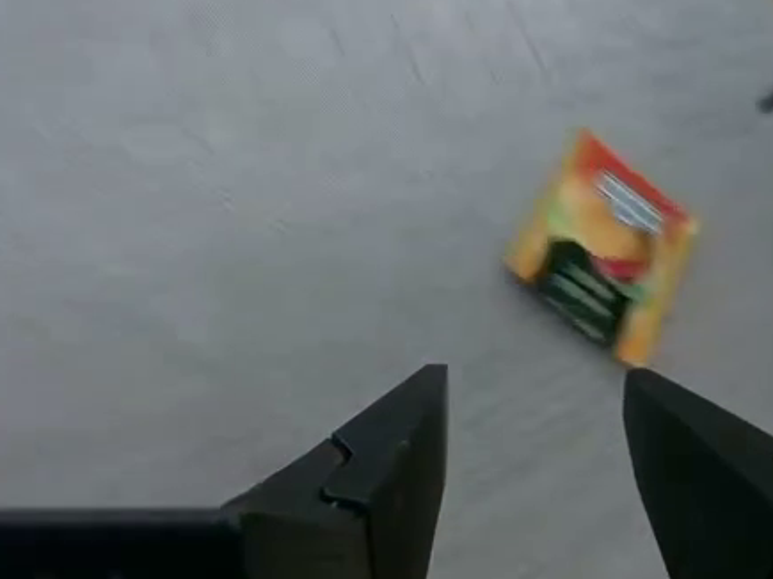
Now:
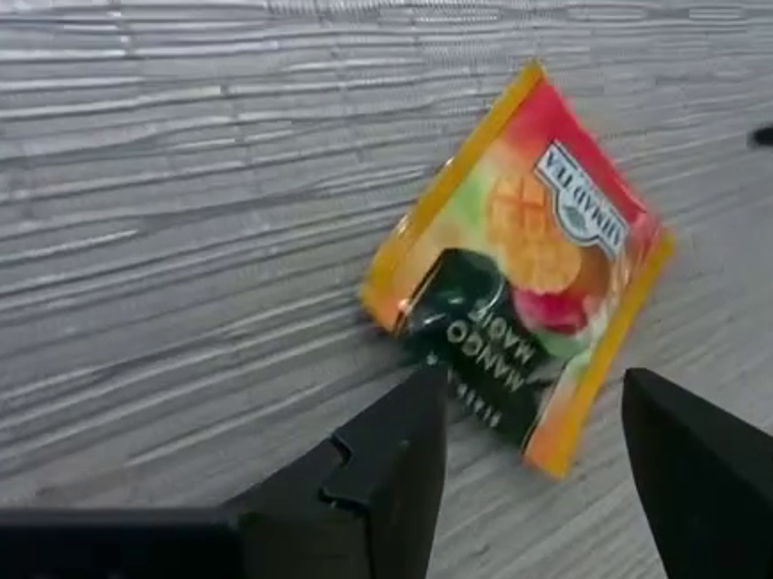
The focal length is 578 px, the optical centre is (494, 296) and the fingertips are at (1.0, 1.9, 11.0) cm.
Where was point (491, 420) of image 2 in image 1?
[594, 335]
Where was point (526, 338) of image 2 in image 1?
[602, 285]
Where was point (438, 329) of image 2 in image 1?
[552, 283]
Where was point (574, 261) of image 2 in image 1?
[627, 245]
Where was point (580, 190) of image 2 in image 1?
[628, 199]
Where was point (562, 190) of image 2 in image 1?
[616, 200]
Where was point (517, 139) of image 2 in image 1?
[581, 172]
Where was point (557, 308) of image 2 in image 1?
[619, 270]
